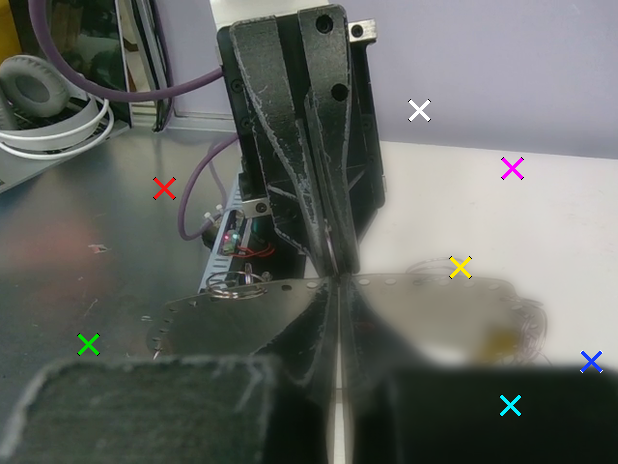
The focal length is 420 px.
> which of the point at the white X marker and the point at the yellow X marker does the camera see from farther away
the point at the white X marker
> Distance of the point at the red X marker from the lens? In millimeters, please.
approximately 667 millimeters
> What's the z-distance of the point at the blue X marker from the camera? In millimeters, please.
approximately 451 millimeters
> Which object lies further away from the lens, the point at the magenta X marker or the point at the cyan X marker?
the point at the magenta X marker
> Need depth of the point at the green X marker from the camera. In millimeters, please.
approximately 478 millimeters
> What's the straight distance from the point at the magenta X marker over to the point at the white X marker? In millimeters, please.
approximately 200 millimeters
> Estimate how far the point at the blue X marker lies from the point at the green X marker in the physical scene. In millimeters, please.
approximately 570 millimeters
